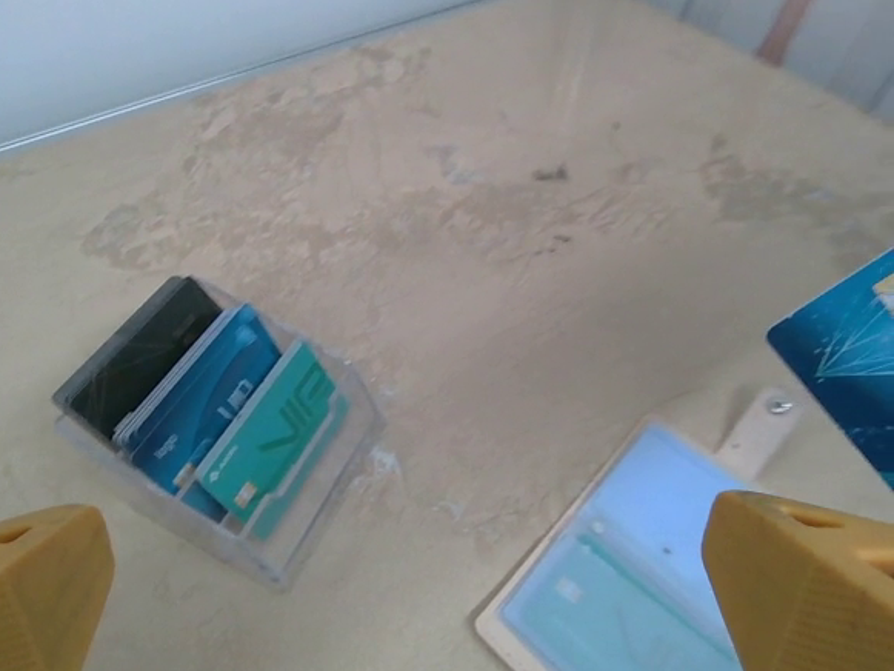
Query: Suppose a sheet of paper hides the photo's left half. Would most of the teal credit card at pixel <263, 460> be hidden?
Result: yes
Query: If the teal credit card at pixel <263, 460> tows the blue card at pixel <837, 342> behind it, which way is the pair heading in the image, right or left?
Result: left
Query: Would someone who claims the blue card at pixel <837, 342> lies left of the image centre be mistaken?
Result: yes
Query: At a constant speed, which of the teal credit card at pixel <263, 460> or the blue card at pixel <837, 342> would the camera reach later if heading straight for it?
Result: the teal credit card
